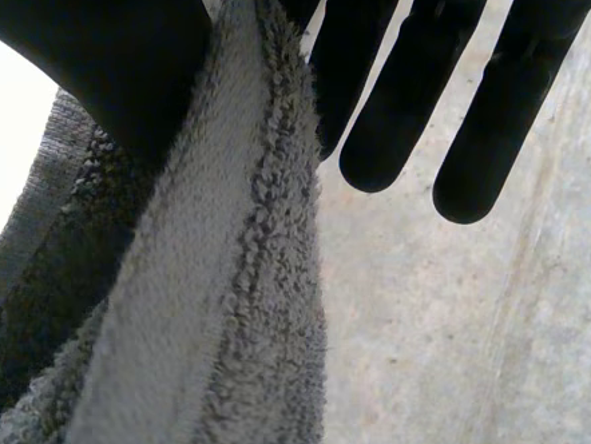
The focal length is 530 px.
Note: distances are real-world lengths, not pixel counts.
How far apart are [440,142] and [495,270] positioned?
248 mm

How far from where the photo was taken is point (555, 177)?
0.781 metres

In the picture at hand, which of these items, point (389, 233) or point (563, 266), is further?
point (389, 233)

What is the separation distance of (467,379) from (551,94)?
1.557ft

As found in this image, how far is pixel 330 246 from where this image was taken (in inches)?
35.75

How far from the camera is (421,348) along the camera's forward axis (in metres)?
0.769

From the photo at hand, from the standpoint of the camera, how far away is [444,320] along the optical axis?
771 mm

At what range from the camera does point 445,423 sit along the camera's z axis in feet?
2.342

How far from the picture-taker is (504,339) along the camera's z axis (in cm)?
72.4

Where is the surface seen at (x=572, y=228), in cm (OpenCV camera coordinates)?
(39.3, 0.8, 73.9)

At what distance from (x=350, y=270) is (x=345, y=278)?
0.016m

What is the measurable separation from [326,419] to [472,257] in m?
0.325

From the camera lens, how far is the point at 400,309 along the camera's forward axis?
80.7 centimetres

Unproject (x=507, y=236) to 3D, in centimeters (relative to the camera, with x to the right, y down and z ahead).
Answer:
(31.4, 2.1, 77.8)

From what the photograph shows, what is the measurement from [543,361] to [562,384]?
0.034 metres

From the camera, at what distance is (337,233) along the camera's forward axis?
914mm

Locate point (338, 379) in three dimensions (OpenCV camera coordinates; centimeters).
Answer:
(6.6, 23.8, 80.7)

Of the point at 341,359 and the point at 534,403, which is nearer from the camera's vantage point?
the point at 534,403

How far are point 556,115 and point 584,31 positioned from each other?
170 mm

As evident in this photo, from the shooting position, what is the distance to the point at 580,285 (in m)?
0.705
